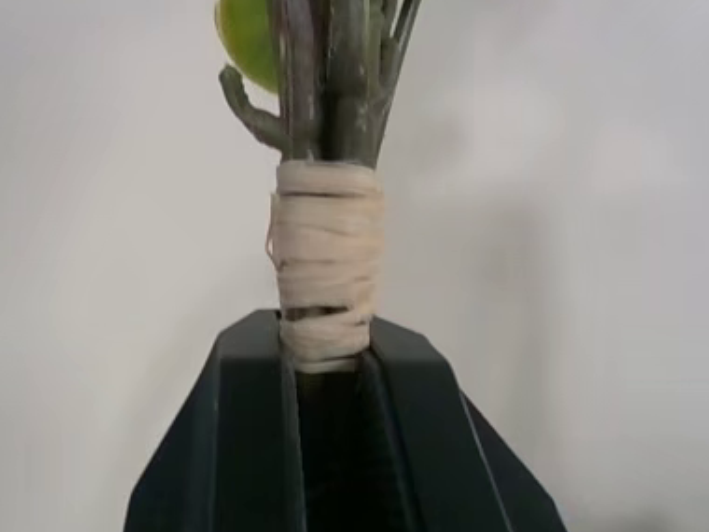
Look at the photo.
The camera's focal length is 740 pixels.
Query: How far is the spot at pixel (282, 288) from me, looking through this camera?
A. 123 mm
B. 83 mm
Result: B
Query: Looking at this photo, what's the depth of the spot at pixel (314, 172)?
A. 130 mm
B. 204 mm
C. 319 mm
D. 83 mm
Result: D
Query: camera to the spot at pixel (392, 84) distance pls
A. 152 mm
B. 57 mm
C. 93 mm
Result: C
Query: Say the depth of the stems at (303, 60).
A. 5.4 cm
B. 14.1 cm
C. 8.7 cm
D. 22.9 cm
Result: C
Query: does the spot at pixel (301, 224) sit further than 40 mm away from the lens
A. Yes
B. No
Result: A
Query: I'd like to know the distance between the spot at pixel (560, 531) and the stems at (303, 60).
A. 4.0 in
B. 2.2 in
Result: B
